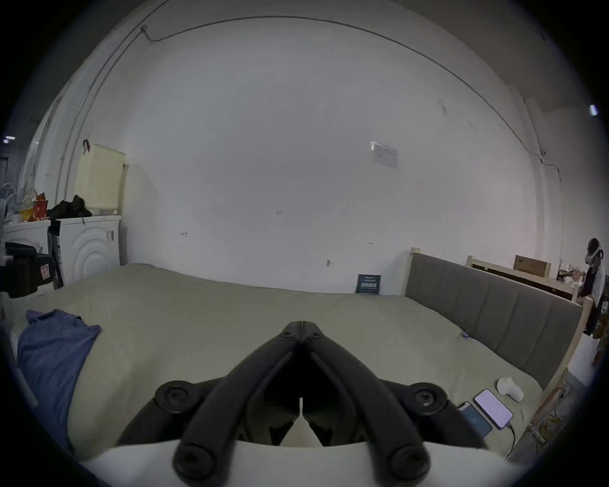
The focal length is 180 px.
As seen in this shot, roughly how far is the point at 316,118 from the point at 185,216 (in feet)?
3.63

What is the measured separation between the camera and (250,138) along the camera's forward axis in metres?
1.02

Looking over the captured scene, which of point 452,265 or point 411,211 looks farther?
point 411,211

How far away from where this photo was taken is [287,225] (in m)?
1.09

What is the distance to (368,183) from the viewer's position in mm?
1094

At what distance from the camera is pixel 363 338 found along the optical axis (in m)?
0.61

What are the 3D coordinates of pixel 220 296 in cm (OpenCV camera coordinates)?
(-42.0, 26.4, 81.8)

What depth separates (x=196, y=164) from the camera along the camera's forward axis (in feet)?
3.31

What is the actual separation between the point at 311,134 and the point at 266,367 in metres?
1.24

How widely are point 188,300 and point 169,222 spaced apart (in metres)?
0.69

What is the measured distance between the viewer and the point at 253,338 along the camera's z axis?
1.772ft

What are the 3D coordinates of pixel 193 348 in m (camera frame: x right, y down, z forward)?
(-0.329, 0.309, 0.409)

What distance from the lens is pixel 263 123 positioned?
1.01m

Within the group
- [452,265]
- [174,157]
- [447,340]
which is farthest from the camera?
[174,157]

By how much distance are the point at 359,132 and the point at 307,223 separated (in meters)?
0.73

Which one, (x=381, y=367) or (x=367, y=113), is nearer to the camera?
(x=381, y=367)

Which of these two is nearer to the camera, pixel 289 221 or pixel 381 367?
pixel 381 367

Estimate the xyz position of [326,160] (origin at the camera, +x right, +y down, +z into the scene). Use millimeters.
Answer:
(140, -532, 1063)

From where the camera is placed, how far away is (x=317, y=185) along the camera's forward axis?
1.08 meters

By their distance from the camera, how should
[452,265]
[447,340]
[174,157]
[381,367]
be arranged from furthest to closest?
[174,157], [452,265], [447,340], [381,367]

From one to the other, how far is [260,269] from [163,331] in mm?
717

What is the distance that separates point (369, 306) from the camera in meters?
0.95

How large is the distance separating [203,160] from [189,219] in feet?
1.35
